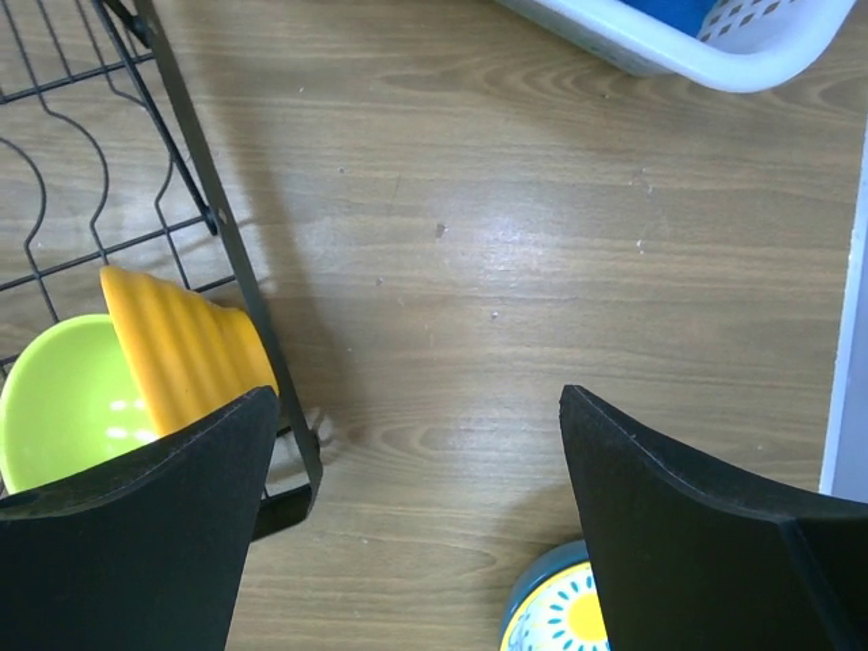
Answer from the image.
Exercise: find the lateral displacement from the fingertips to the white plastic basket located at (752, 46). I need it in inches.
Around 5.3 in right.
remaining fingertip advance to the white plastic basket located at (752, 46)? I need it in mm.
144 mm ahead.
